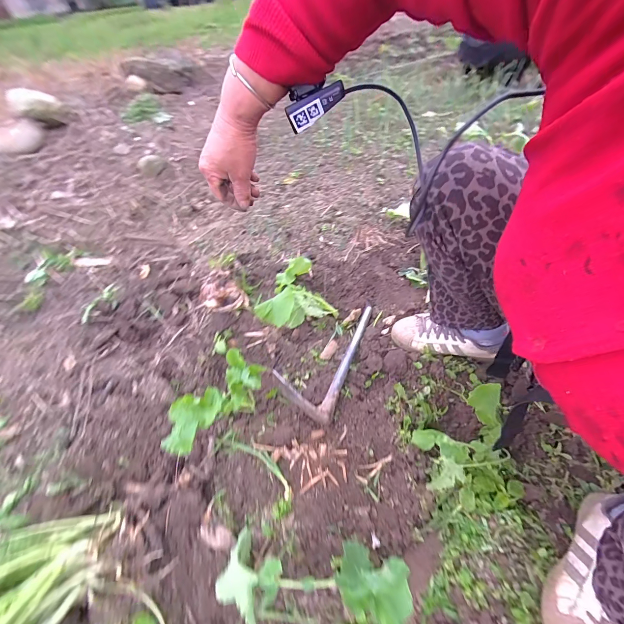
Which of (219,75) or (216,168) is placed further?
(219,75)

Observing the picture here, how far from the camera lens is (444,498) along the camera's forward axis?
1.438 ft

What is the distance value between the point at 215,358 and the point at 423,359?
0.459m

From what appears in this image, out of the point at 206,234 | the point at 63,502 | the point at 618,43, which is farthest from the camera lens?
the point at 206,234

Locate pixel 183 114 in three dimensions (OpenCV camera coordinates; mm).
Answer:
(-710, -1086, 1582)

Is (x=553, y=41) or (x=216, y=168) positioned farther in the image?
(x=216, y=168)

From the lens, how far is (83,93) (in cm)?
137.8

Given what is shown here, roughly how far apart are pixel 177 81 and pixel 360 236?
5.374 ft

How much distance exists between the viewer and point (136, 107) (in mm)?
1454

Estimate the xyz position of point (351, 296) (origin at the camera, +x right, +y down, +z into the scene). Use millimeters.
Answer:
(107, -42, 785)

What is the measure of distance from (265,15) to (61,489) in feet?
2.372

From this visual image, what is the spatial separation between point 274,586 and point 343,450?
204 mm

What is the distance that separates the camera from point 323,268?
2.701 feet

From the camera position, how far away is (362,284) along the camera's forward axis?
31.50 inches

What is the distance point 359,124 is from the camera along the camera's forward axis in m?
1.540

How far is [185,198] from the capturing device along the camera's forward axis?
1.222m

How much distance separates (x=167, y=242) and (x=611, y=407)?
3.611ft

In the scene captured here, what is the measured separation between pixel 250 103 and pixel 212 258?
63.4 cm

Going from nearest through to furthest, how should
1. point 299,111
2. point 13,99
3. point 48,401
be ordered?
point 299,111 < point 48,401 < point 13,99

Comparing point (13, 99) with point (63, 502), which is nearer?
point (63, 502)

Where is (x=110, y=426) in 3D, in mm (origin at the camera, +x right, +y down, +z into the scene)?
(-393, 223, 560)

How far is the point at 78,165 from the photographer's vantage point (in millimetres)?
1071

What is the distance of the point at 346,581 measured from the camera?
335mm
